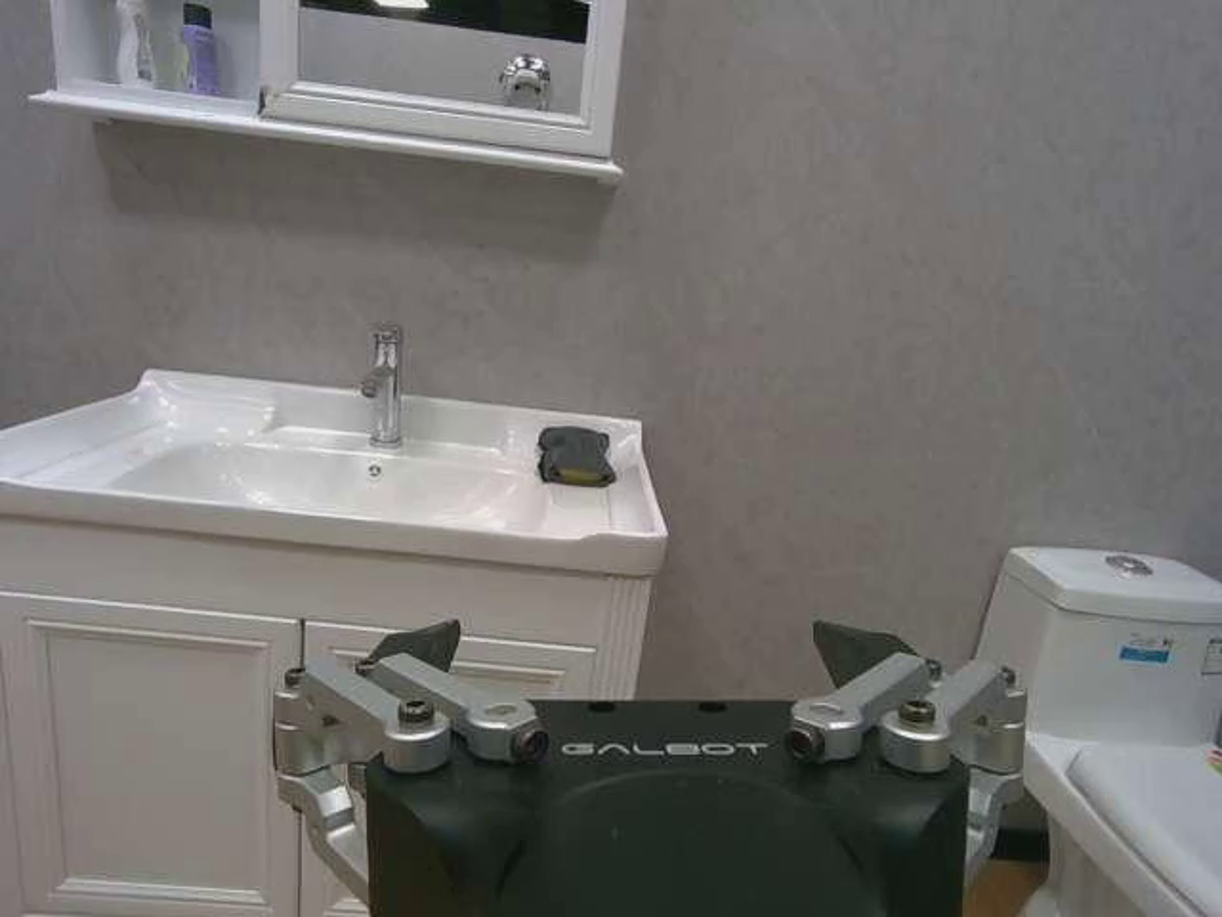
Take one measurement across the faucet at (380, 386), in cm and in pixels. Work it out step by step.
Physical size ≈ 18.8 cm
Opposite edges: (380, 323), (380, 447)
Apparent size = 447 - 323 = 124 px
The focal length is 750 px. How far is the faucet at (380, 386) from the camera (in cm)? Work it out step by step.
Distance from the camera = focal length · physical size / apparent size = 750 · 18.8 / 124 = 113.7 cm
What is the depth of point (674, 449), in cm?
120.4
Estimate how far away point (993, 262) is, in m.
1.13
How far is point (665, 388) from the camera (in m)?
1.18
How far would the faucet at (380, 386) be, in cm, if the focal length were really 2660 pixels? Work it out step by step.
Distance from the camera = focal length · physical size / apparent size = 2660 · 18.8 / 124 = 403.3 cm
